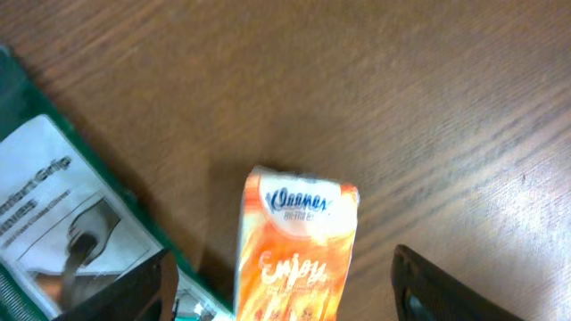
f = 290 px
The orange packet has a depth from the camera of 5 inches.
